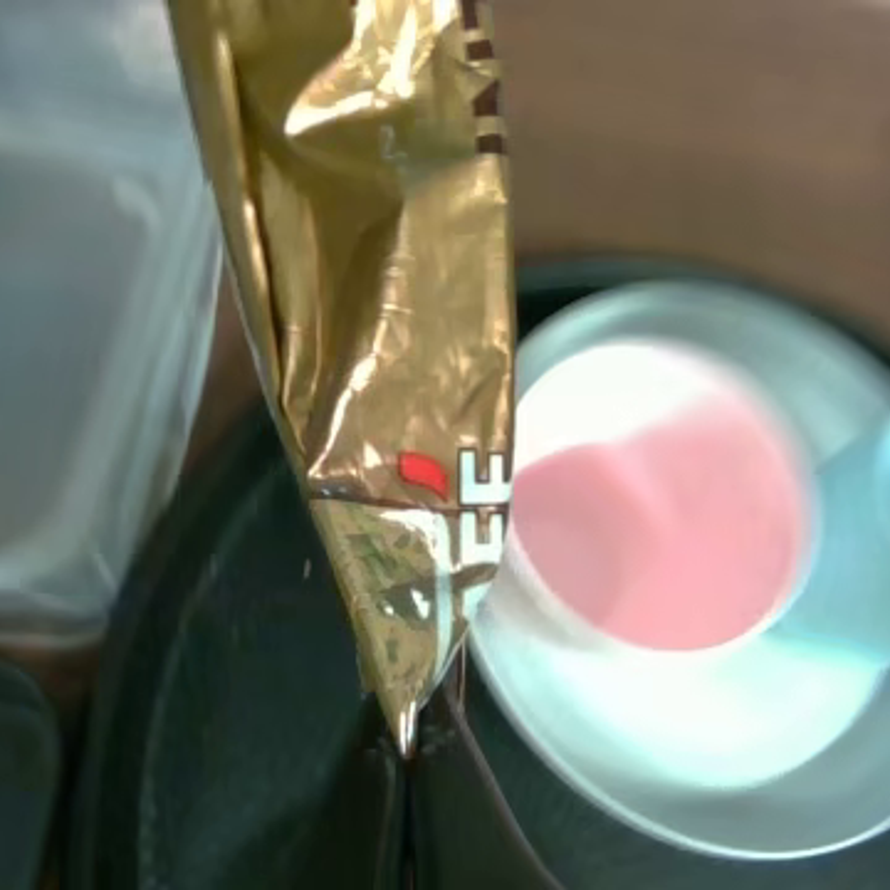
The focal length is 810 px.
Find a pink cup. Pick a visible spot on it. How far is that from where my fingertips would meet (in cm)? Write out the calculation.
Where the fingertips would meet: pixel (409, 731), depth ≈ 9.5 cm
Pink cup: pixel (698, 466), depth ≈ 20.4 cm
Forward = object depth - fingertip depth = 20.4 - 9.5 = 10.9 cm
Right of the fingertips ≈ 7.2 cm
Down from the fingertips ≈ -2.9 cm
Total distance = sqrt(forward^2 + right^2 + down^2) = sqrt(10.9^2 + 7.2^2 + (-2.9)^2) = 13.4 cm
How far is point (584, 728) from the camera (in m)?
0.245
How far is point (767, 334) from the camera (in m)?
0.297
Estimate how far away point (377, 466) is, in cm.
8.5
